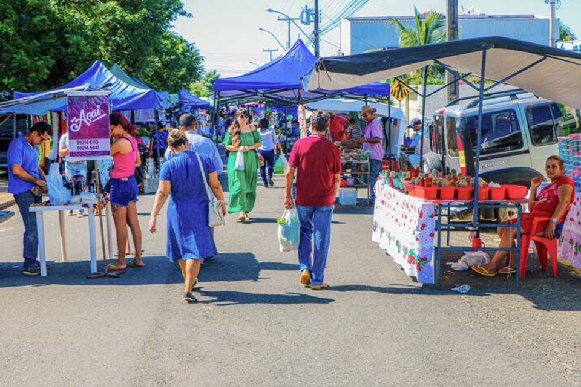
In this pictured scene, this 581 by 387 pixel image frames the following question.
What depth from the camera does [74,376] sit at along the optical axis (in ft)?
16.5

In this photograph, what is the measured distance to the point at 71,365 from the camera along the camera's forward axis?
5273 millimetres

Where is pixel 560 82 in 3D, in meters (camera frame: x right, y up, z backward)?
(3.37, 1.39, -8.85)

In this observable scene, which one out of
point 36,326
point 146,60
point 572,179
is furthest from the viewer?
point 146,60

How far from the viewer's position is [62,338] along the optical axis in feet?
19.5

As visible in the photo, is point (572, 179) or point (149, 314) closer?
point (149, 314)

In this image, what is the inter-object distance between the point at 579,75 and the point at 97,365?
6.43m

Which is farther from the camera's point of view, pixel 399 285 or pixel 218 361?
pixel 399 285

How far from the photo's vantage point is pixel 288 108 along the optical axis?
40.7 m

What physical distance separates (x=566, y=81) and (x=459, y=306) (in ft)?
11.9

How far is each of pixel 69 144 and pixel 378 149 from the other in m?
7.47

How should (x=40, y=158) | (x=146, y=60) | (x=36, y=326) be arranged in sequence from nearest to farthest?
1. (x=36, y=326)
2. (x=40, y=158)
3. (x=146, y=60)

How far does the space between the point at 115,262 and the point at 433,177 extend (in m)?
3.93

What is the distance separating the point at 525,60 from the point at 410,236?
267 cm

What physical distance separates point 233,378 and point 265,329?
3.89ft

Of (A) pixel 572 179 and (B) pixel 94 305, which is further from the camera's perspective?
(A) pixel 572 179

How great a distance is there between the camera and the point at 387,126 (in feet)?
82.4

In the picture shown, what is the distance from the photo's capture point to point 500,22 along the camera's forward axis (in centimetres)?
7269

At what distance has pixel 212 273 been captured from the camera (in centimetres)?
845

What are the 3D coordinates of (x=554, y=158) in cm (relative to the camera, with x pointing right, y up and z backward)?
(297, 39, -798)

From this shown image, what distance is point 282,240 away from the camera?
7453 millimetres

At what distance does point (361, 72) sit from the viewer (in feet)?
24.8

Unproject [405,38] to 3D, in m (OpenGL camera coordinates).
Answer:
(6.19, 8.38, -38.28)
